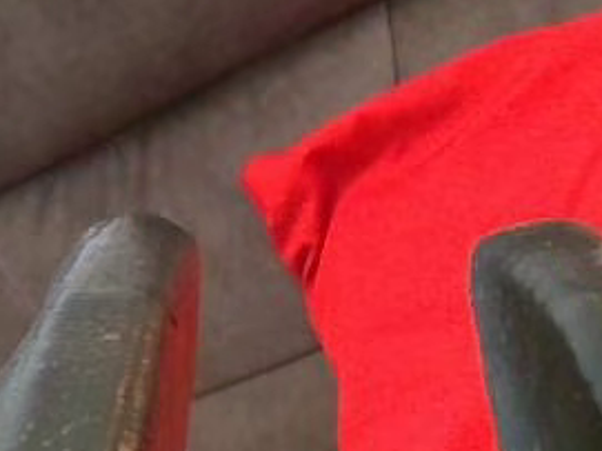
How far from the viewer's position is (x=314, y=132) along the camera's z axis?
1.806 ft

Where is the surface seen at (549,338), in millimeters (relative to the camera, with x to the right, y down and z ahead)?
(22, 10, 80)

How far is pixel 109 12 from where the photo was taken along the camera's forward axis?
1.705 feet

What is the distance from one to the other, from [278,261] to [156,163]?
9.8 centimetres

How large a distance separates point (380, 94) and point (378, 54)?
24 mm

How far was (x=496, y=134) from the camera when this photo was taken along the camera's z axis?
0.51m

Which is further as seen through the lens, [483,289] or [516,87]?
[516,87]

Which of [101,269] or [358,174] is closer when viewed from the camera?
[101,269]

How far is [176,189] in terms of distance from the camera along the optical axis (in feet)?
1.85

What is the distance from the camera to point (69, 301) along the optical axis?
0.08 metres

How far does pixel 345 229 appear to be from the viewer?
0.53 metres

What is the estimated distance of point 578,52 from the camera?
0.50m

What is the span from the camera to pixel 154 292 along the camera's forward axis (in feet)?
0.26

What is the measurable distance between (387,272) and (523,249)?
1.339 ft

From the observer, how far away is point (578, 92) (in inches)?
19.51

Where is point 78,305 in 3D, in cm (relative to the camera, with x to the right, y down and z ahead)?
(-1.8, 0.7, 7.5)

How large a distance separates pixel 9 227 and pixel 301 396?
21.7 centimetres

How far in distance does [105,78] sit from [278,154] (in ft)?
0.37

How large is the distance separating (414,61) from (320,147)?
79 millimetres

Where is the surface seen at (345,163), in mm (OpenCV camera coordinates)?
(25, -37, 532)
